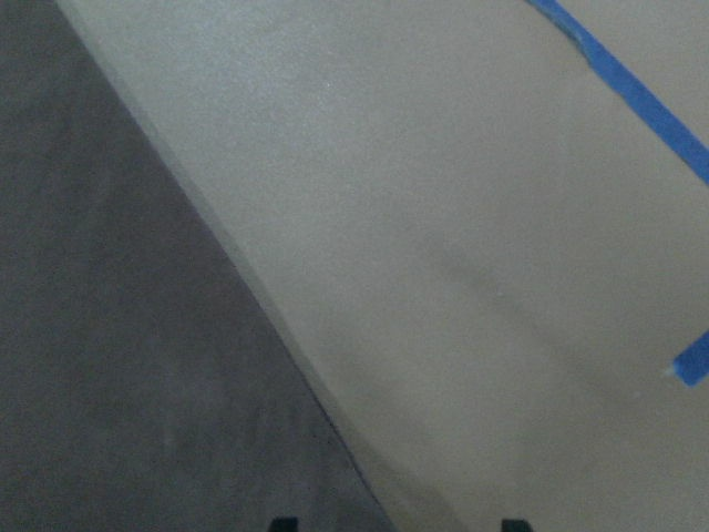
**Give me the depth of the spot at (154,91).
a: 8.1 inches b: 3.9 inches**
a: 8.1 inches

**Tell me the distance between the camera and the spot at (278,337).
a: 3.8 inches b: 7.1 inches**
b: 7.1 inches

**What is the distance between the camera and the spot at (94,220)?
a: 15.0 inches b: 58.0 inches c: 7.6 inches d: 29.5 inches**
c: 7.6 inches

